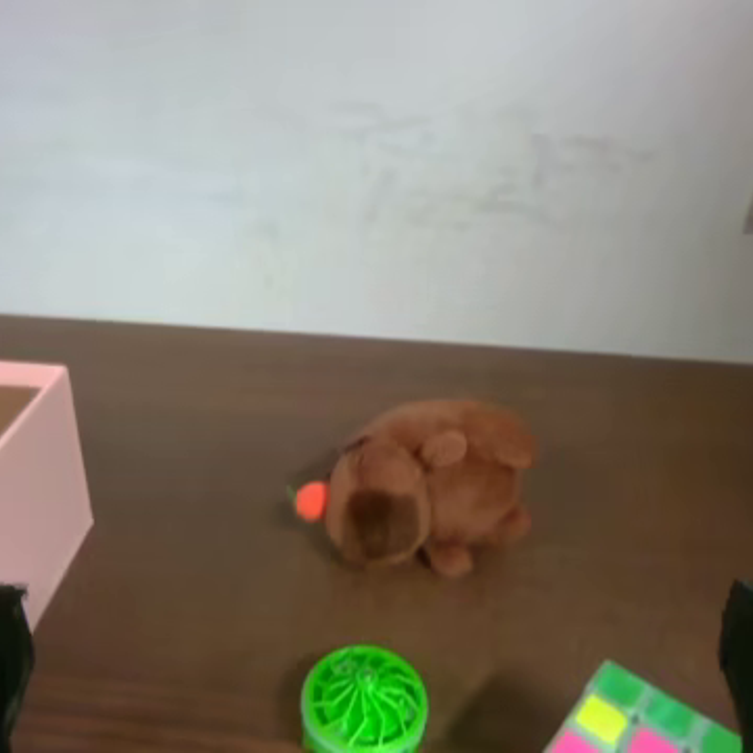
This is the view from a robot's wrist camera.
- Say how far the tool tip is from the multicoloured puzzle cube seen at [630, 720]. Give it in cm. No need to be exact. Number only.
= 20
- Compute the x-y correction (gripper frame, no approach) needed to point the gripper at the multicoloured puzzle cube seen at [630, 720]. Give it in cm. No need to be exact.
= right 10, down 14
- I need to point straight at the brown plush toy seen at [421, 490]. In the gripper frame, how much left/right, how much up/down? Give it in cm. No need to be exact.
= right 3, down 13
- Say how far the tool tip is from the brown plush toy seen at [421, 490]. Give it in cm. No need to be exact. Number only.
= 26
